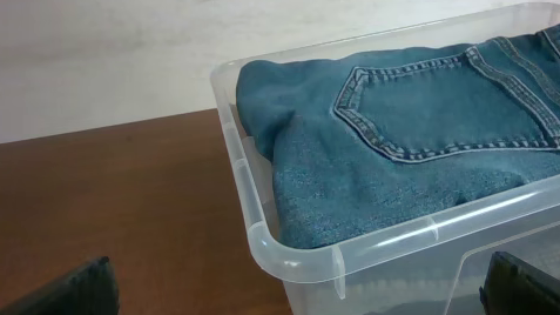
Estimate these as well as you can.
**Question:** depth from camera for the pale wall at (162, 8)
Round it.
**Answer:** about 54 cm

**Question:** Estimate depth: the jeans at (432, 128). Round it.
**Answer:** about 28 cm

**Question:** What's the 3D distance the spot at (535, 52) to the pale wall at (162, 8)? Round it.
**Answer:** about 47 cm

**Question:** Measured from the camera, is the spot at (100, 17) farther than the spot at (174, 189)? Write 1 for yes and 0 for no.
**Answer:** 1

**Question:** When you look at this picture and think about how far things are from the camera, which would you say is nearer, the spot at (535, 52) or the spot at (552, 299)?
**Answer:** the spot at (552, 299)

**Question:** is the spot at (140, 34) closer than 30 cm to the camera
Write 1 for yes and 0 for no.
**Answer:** 0

